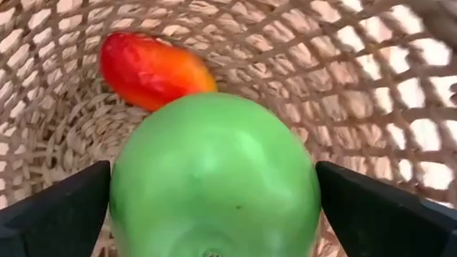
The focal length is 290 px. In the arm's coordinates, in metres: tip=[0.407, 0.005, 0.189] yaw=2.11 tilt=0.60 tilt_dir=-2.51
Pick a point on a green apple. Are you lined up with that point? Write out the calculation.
Green apple: at (214, 186)
Going straight down, the gripper lands at: (216, 170)
Error right in the image ~ -0.002 m
Error up in the image ~ -0.007 m
Image right, in the arm's axes = (cos(yaw), sin(yaw)) = (cos(2.11), sin(2.11)) = (-0.513, 0.858)
Image up, in the arm's axes = (-sin(yaw), cos(yaw)) = (-0.858, -0.513)
Move = error right * image right + error up * image up = -0.002 * (-0.513, 0.858) + (-0.007) * (-0.858, -0.513) = (0.007, 0.002) m
Goal = tip + move = (0.407, 0.005) + (0.007, 0.002) = (0.414, 0.007) m
Distance to move = sqrt(0.007**2 + 0.002**2) = 0.007 m
Lined up (within 0.02 m)? 0.007 < 0.02, so yes
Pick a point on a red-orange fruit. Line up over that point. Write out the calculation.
Red-orange fruit: at (152, 71)
Going straight down, the gripper lands at: (216, 170)
Error right in the image ~ -0.050 m
Error up in the image ~ 0.090 m
Image right, in the arm's axes = (cos(yaw), sin(yaw)) = (cos(2.11), sin(2.11)) = (-0.513, 0.858)
Image up, in the arm's axes = (-sin(yaw), cos(yaw)) = (-0.858, -0.513)
Move = error right * image right + error up * image up = -0.050 * (-0.513, 0.858) + 0.090 * (-0.858, -0.513) = (-0.052, -0.089) m
Goal = tip + move = (0.407, 0.005) + (-0.052, -0.089) = (0.355, -0.084) m
Distance to move = sqrt((-0.052)**2 + (-0.089)**2) = 0.103 m
Lined up before the move (within 0.02 m)? 0.103 >= 0.02, so no
